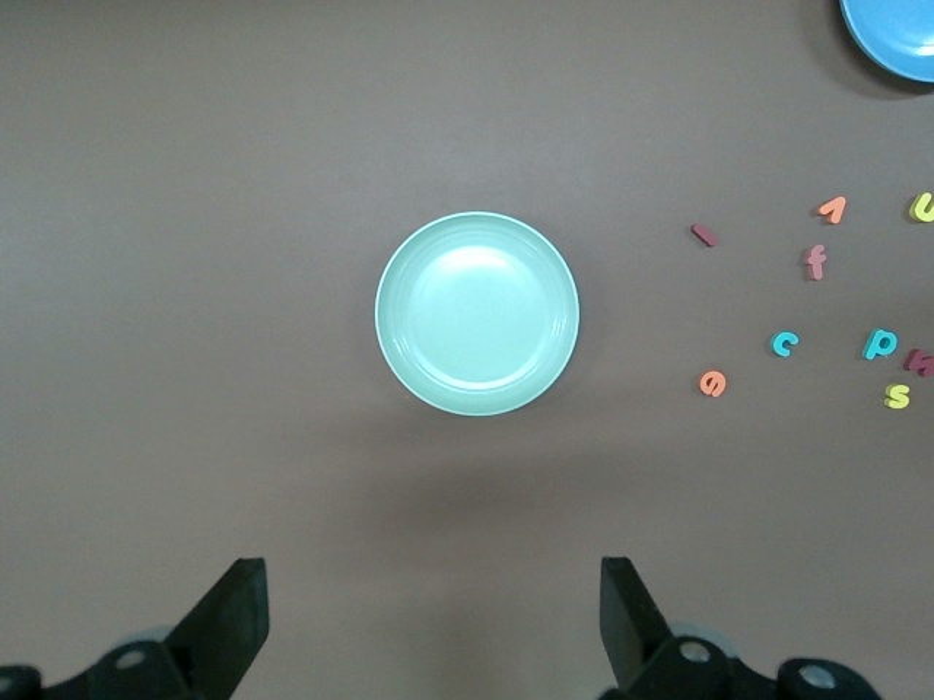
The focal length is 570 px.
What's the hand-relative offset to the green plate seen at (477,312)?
You'd move 1.6 centimeters right, 7.0 centimeters up and 40.9 centimeters forward.
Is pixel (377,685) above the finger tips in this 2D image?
No.
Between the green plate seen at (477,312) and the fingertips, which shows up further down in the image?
In the image, the fingertips appear further down.
